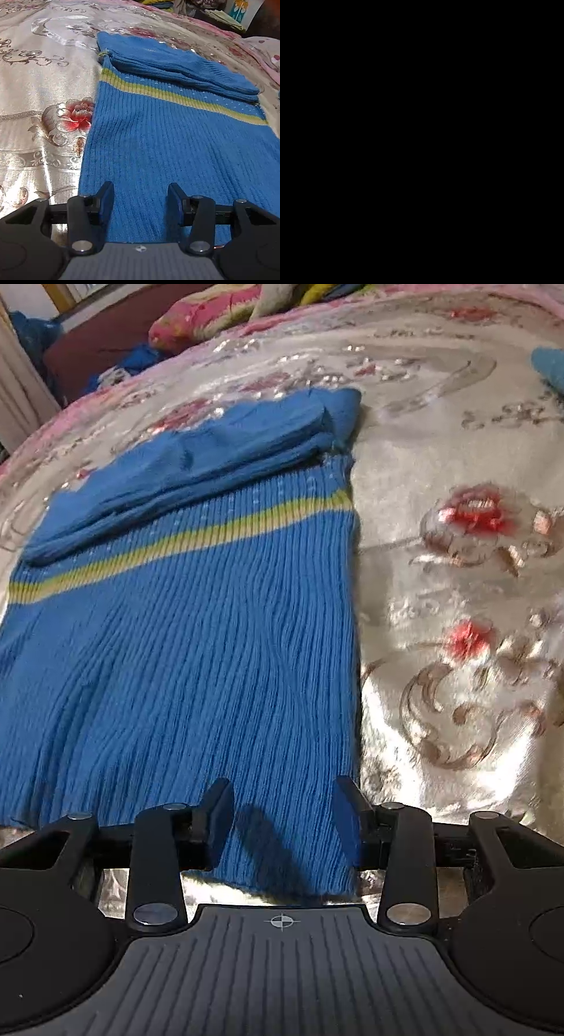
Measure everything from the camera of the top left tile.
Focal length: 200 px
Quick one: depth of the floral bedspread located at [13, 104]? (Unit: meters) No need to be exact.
roughly 0.19 meters

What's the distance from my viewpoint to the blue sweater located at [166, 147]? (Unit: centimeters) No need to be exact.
roughly 21 centimeters

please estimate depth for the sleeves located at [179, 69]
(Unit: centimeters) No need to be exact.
roughly 31 centimeters

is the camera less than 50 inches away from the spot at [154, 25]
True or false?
true

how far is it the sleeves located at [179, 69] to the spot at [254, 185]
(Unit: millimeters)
roughly 214 millimeters

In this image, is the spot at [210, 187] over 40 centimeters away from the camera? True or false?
false

